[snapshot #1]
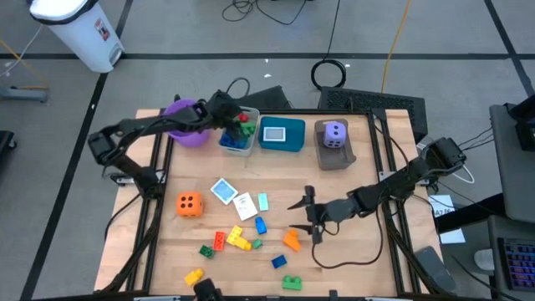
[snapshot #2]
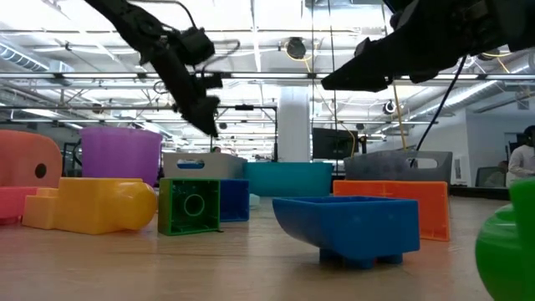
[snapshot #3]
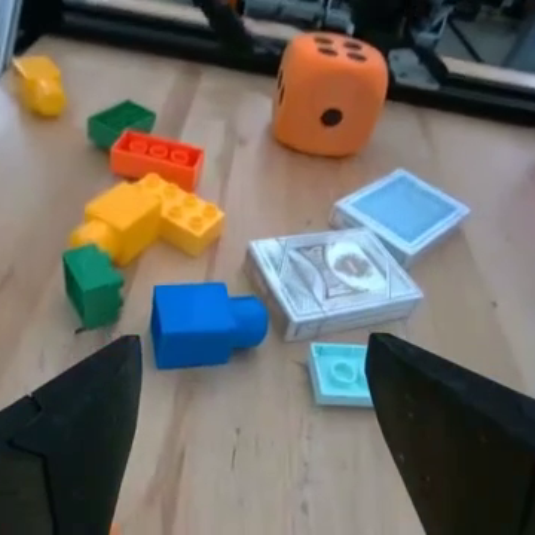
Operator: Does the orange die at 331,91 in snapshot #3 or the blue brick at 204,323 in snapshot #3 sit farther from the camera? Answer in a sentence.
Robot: Of the orange die at 331,91 in snapshot #3 and the blue brick at 204,323 in snapshot #3, the more distant from the viewpoint is the orange die.
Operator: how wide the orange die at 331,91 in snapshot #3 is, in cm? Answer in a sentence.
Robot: Edge to edge, the orange die at 331,91 in snapshot #3 spans 9 centimeters.
